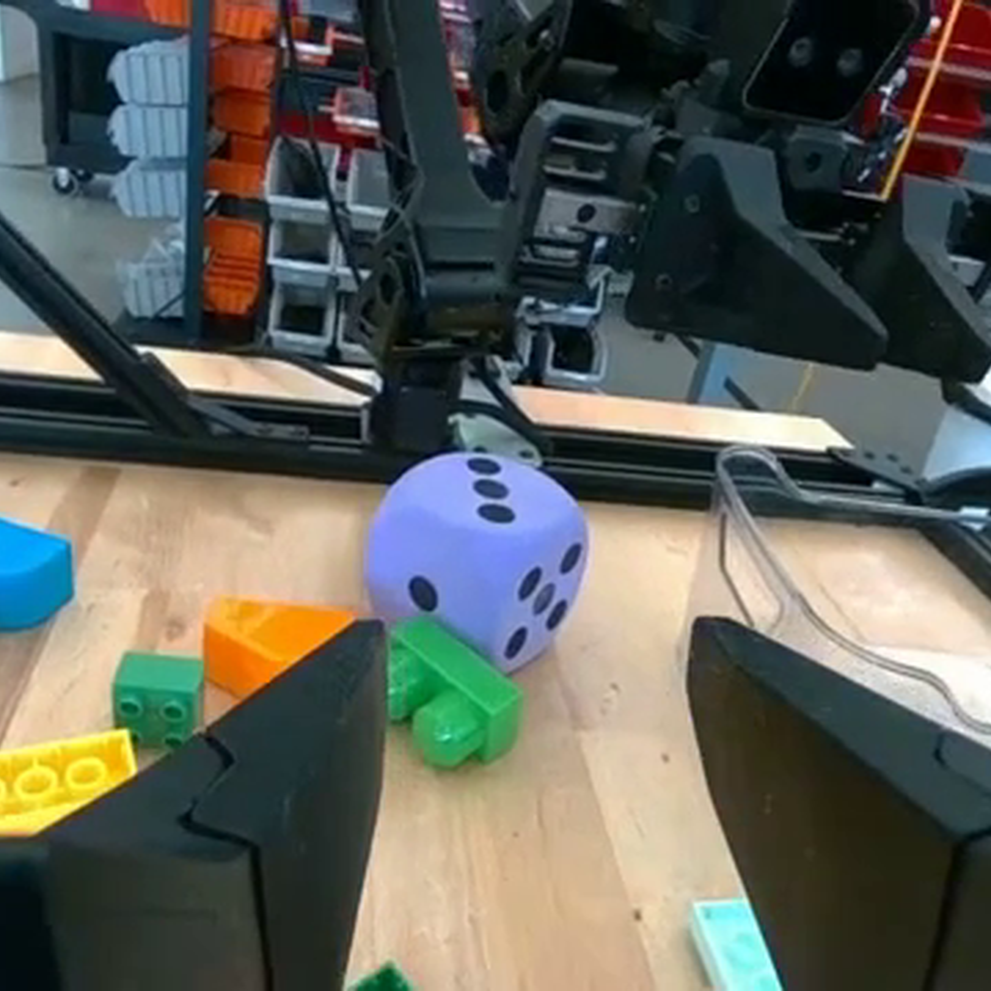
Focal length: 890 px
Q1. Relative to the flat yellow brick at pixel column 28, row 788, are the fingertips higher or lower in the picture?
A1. Higher.

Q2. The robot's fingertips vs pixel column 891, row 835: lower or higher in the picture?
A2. Higher.

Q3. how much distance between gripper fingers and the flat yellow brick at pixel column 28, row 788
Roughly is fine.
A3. 256 millimeters.

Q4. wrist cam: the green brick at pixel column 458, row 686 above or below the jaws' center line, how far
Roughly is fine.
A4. Down by 143 millimeters.

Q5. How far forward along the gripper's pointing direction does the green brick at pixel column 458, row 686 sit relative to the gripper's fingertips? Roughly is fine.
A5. 217 millimeters.

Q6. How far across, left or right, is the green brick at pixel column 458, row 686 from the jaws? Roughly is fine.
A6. Left by 8 millimeters.

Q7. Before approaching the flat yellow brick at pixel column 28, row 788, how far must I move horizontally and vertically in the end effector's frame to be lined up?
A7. Left by 154 millimeters, down by 140 millimeters.

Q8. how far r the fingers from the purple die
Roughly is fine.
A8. 270 millimeters.

